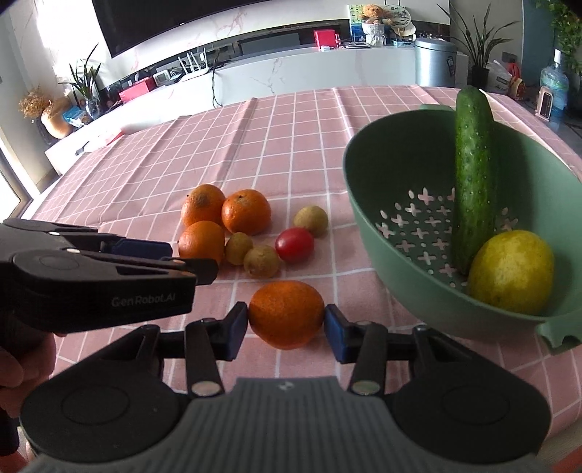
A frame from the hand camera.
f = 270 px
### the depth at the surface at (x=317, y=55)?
Around 1.29 m.

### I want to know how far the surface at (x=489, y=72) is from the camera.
Around 1.20 m.

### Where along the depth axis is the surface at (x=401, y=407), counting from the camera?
Around 0.05 m.

